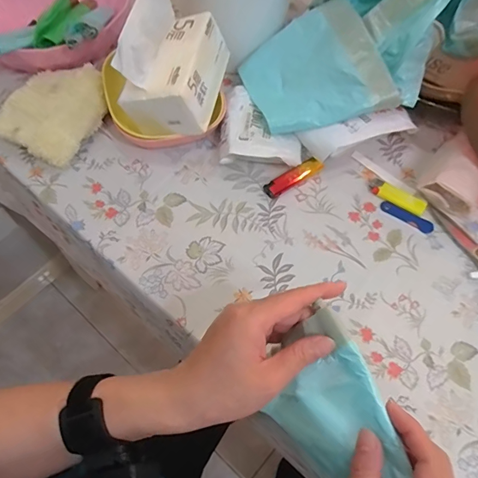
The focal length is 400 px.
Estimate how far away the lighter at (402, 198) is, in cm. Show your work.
Edges: (371, 185), (426, 210)
True size parallel to the image plane ≈ 7.1 cm
Size in the image = √((426 - 371)² + (210 - 185)²) = 60 px
Distance = focal length · true size / size in the image = 400 · 7.1 / 60 = 47.3 cm
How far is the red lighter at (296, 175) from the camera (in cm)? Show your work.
Edges: (265, 194), (321, 161)
True size parallel to the image plane ≈ 7.8 cm
Size in the image = √((321 - 265)² + (194 - 161)²) = 65 px
Distance = focal length · true size / size in the image = 400 · 7.8 / 65 = 48.0 cm
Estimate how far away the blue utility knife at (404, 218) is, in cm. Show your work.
Edges: (381, 202), (433, 231)
True size parallel to the image plane ≈ 6.9 cm
Size in the image = √((433 - 381)² + (231 - 202)²) = 60 px
Distance = focal length · true size / size in the image = 400 · 6.9 / 60 = 46.0 cm
